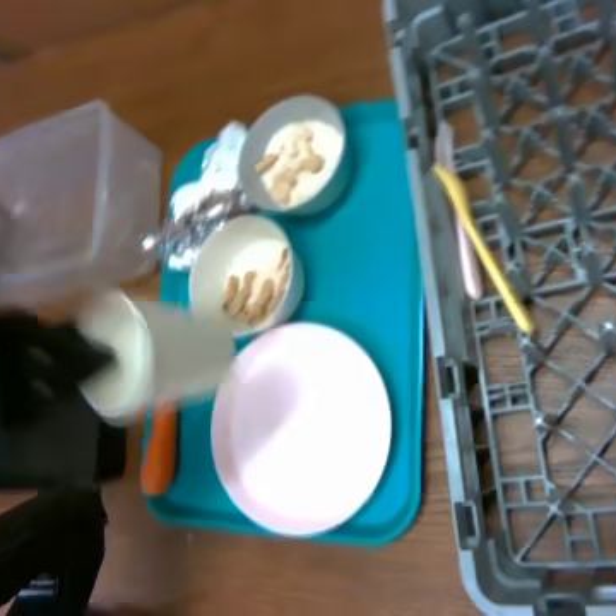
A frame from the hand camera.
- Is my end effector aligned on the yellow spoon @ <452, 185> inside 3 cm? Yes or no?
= no
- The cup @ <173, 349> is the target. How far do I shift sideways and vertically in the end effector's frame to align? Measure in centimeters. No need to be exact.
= left by 12, then down by 10
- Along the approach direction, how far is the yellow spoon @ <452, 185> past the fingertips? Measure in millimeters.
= 374
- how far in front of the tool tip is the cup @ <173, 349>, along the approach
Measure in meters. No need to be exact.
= 0.23
